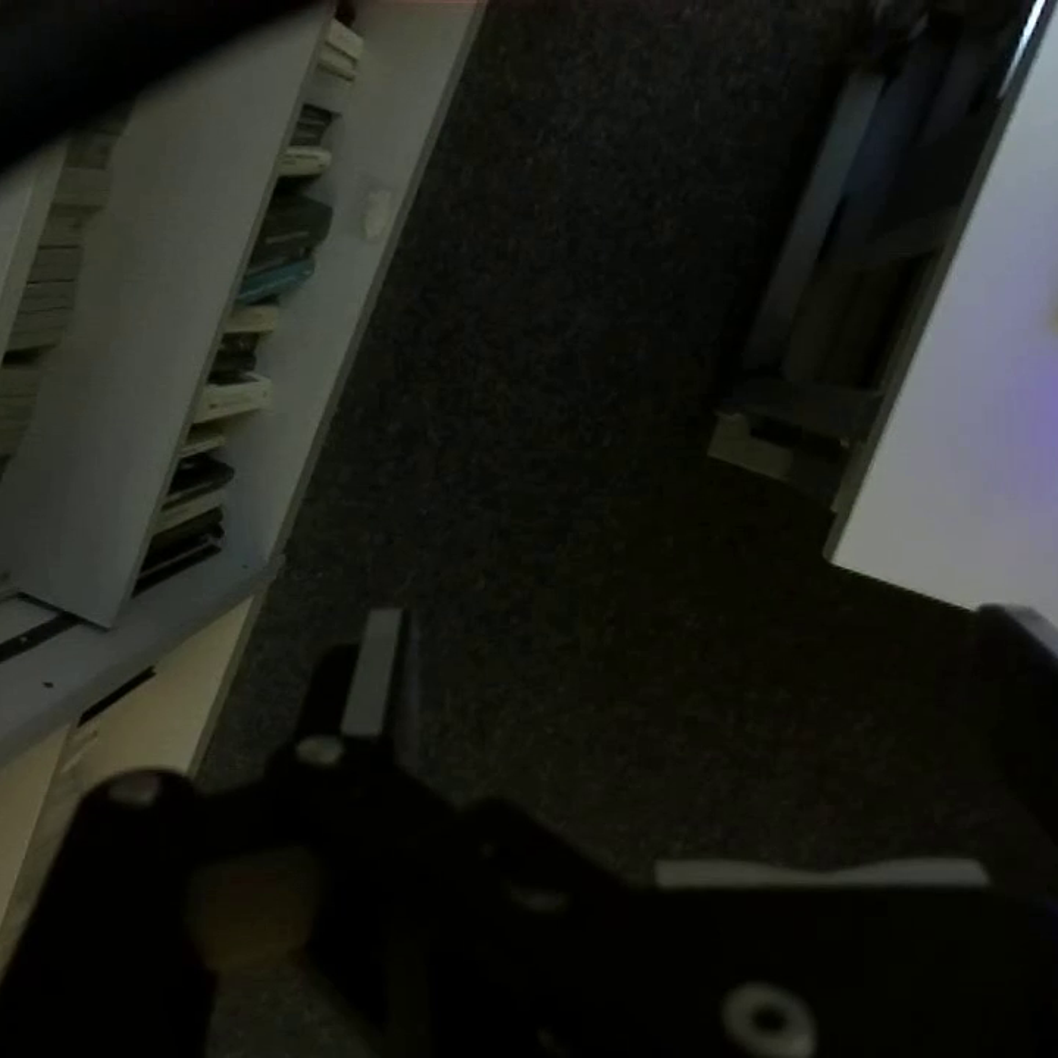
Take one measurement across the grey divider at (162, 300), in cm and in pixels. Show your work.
Real size ≈ 13.1 cm
Edges: (83, 273), (220, 321)
Size in the image = √((220 − 83)² + (321 − 273)²) = 145 px
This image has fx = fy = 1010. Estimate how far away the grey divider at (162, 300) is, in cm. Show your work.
Depth = focal length × real size ÷ size in the image = 1010 × 13.1 ÷ 145 = 91.2 cm
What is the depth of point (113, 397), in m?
0.910
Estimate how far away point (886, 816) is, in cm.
139.3
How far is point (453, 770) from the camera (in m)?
1.450
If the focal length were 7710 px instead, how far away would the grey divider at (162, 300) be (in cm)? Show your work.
Depth = focal length × real size ÷ size in the image = 7710 × 13.1 ÷ 145 = 696.6 cm
